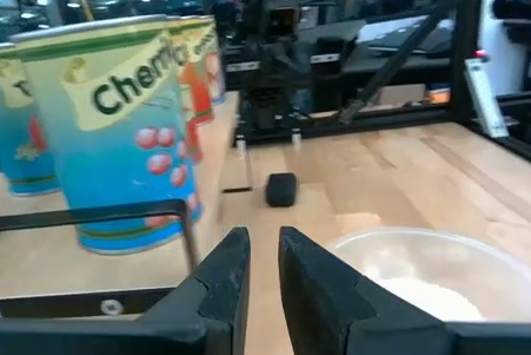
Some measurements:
What forward distance along the tool axis separates the fingertips from the thin black frame rod at (x=22, y=221) (m)? Answer in JSON. -> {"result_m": 0.031}
To get my fingers lined up with the thin black frame rod at (x=22, y=221), which way and how far do I move sideways (m)? Answer in JSON. Use signs: + is right. -> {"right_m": -0.087}
